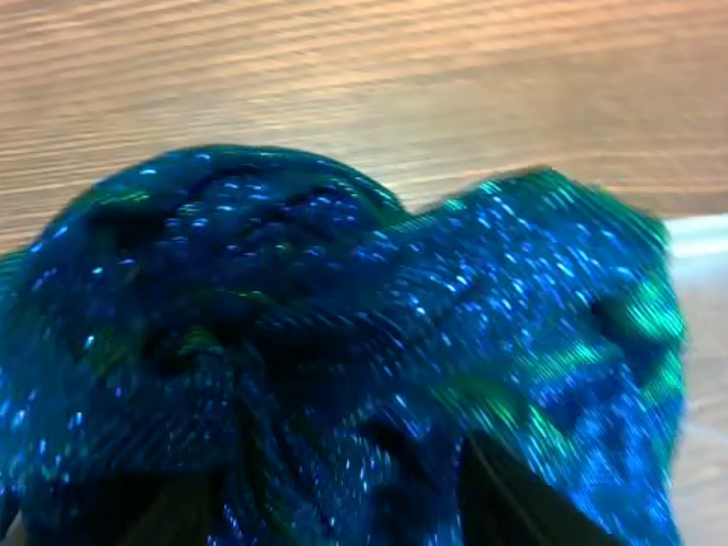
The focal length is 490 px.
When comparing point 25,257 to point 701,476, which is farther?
point 701,476

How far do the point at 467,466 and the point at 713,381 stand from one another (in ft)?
0.896

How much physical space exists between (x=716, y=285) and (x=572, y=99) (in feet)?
0.451

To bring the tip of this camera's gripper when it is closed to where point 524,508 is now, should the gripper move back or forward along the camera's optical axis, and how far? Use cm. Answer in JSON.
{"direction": "back", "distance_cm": 3.0}

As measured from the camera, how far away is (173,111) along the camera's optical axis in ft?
0.839

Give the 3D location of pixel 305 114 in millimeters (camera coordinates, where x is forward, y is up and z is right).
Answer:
(267, 86, -32)

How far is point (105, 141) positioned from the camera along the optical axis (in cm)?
24.9

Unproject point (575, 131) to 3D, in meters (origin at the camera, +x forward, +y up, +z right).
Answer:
(0.292, 0.082, 0.122)

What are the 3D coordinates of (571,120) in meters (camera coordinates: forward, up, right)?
(0.292, 0.089, 0.120)

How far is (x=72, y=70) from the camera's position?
249 mm

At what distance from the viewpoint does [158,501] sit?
0.068 metres

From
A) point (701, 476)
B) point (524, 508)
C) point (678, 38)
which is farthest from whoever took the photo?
point (678, 38)

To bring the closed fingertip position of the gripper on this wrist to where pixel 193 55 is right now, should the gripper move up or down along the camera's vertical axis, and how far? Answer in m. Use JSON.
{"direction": "up", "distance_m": 0.152}

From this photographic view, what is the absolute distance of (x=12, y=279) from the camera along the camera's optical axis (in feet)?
0.758

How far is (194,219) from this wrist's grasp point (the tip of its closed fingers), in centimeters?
14.5

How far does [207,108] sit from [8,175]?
0.106 metres

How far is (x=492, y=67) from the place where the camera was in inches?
11.33

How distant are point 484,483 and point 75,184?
0.249 m

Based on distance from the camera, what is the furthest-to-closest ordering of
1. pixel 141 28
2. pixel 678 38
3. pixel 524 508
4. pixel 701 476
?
pixel 678 38 → pixel 701 476 → pixel 141 28 → pixel 524 508

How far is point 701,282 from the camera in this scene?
295mm

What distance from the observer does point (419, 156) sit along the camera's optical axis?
27.6 centimetres

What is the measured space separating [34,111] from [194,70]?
0.085 metres

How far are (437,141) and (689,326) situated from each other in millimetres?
180

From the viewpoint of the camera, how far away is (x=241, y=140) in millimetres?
260

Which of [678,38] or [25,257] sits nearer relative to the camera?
[25,257]

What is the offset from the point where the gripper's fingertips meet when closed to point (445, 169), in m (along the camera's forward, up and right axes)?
(0.182, 0.092, 0.051)

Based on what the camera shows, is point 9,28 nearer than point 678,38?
Yes
